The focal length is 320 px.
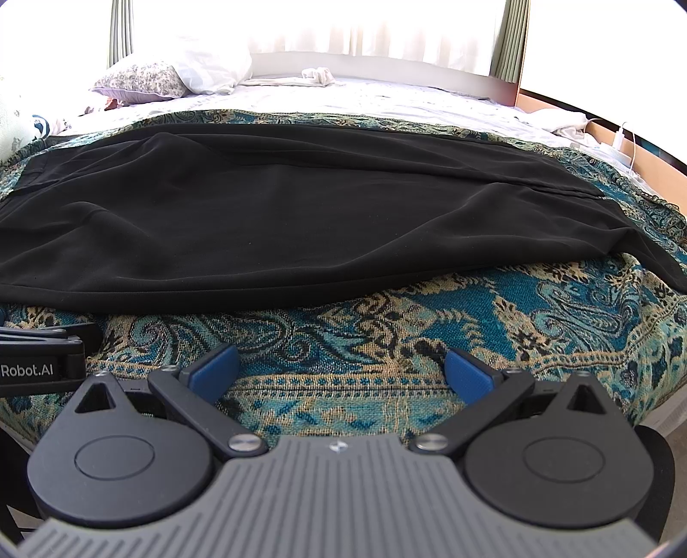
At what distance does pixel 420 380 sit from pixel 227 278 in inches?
4.26

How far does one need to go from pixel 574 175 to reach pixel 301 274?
1.722 feet

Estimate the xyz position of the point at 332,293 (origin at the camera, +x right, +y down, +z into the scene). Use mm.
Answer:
(-3, 11, 167)

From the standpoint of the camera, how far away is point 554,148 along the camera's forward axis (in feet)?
2.099

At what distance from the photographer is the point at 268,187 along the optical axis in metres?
0.269

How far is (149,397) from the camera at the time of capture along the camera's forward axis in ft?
0.240

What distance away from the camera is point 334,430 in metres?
0.112

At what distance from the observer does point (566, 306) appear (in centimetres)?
17.8

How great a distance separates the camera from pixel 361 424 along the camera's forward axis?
11.4cm

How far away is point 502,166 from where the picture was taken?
398 mm

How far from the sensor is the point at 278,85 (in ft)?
3.778

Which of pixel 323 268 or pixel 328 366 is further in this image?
pixel 323 268

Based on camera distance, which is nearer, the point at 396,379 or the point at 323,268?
the point at 396,379

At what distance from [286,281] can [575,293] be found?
203 mm

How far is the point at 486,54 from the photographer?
137.1cm

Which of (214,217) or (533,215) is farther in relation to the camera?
(533,215)

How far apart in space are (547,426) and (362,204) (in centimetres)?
22.4

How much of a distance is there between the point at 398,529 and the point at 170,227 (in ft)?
0.772

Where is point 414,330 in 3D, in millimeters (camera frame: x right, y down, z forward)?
(38, 29, 157)

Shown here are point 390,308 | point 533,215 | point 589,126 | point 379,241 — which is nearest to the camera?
point 390,308

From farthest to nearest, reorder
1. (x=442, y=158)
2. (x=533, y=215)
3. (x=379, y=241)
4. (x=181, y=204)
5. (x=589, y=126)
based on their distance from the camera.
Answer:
(x=589, y=126), (x=442, y=158), (x=533, y=215), (x=181, y=204), (x=379, y=241)

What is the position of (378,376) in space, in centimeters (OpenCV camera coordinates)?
(1.7, 4.5, 13.5)

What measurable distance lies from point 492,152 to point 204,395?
21.28 inches
